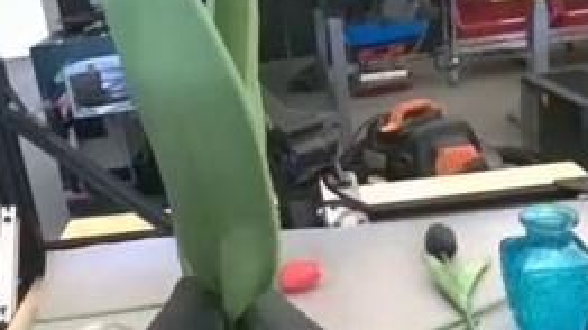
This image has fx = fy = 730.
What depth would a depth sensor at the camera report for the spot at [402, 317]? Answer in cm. 75.5
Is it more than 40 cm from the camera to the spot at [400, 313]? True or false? True.
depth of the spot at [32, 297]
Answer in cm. 85.8
